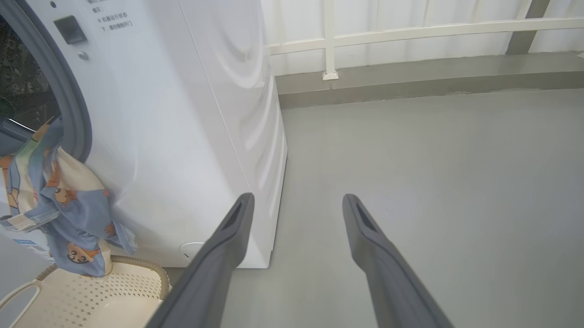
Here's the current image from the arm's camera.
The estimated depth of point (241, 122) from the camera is 0.354 metres.
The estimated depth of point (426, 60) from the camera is 1.036 metres.
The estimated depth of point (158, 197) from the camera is 0.324 metres.
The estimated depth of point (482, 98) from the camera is 0.858 metres.
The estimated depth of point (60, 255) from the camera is 0.352 metres.
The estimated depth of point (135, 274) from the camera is 0.403 metres.
